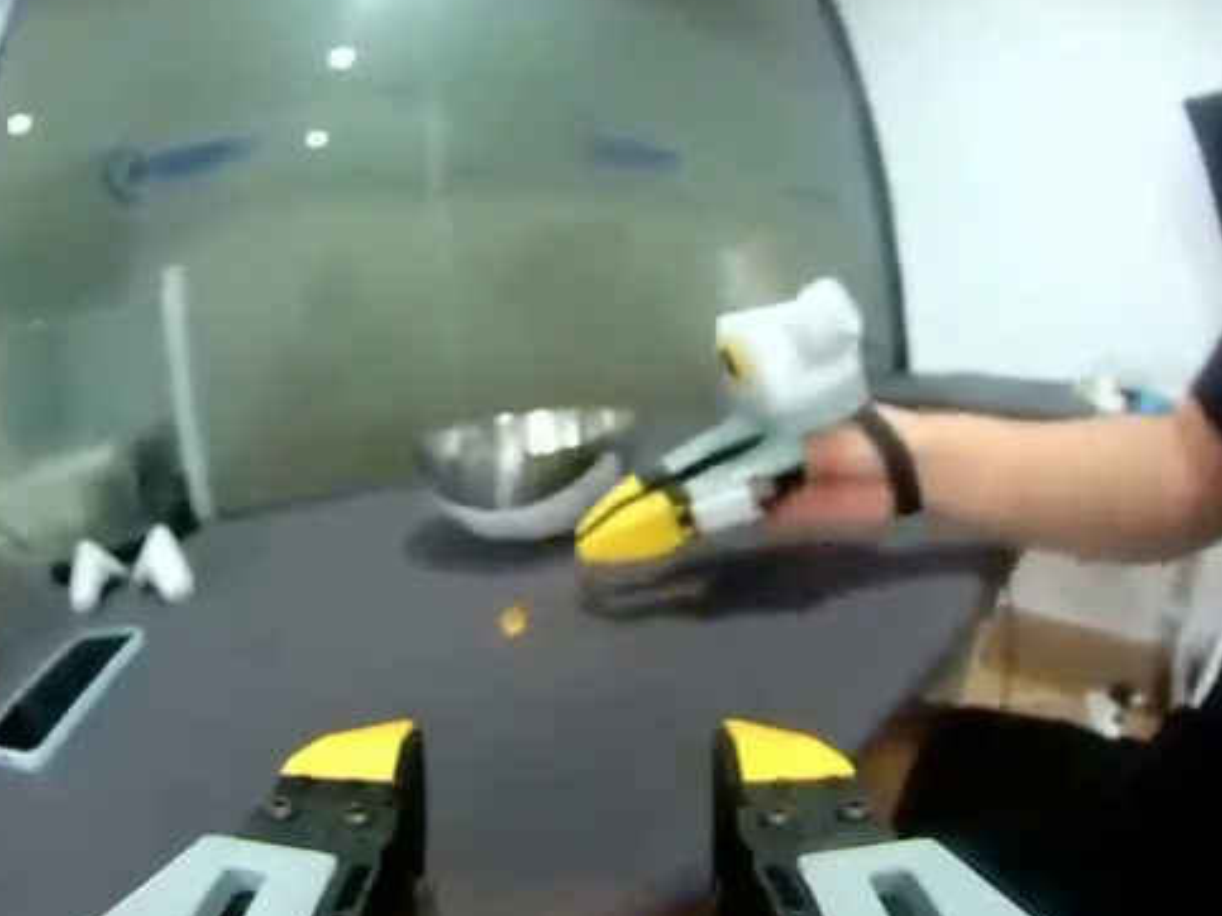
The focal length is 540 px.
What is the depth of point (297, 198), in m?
0.631
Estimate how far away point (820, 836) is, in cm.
6.2
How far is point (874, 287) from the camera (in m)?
1.327
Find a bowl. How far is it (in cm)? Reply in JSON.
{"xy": [517, 476], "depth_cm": 38.0}
